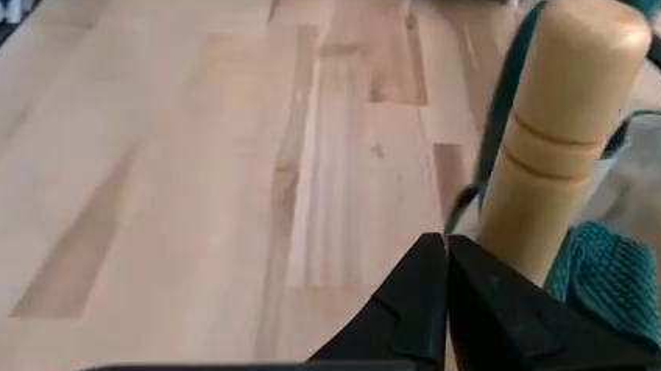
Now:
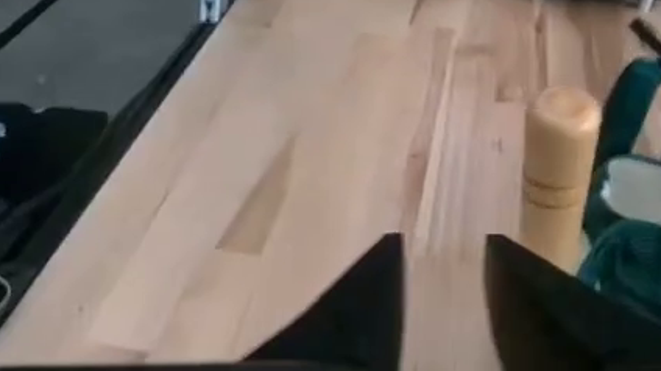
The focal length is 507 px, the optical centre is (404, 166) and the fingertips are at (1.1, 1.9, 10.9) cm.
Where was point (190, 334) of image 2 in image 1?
out of view
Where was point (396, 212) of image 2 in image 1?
[264, 236]
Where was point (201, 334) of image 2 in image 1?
out of view
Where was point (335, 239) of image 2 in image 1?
[190, 276]
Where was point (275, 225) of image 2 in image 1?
[101, 271]
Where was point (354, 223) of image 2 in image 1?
[212, 253]
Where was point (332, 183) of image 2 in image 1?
[181, 208]
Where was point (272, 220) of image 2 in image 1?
[98, 265]
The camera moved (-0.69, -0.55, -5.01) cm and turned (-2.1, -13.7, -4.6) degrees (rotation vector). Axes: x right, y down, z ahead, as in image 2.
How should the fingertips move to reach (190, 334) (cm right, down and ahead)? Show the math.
Match in image 1: out of view, so can't triangulate
Depth by eye ≈ 28.8 cm
Right of the camera ≈ -12.3 cm
Down from the camera ≈ 9.6 cm
From the fingertips = (right, down, depth) - fingertips = (-12.3, 9.6, 28.8) - (1.1, 1.9, 10.9) = (-13.4, 7.7, 17.9) cm
If I closed now, would that point be between the fingertips? no
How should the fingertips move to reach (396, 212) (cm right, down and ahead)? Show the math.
Match in image 1: (264, 236)
Lens distortion: small, but the shift is too small to rely on once the turn is undone
Depth by eye ≈ 34.3 cm
Right of the camera = (x - centre x) · depth / focal length = (396 - 404) · 34.3 / 507 = -0.5 cm
Down from the camera = (y - centre y) · depth / focal length = (212 - 166) · 34.3 / 507 = 3.1 cm
From the fingertips = (right, down, depth) - fingertips = (-0.5, 3.1, 34.3) - (1.1, 1.9, 10.9) = (-1.6, 1.2, 23.4) cm
If I closed now, would that point be between the fingertips? no
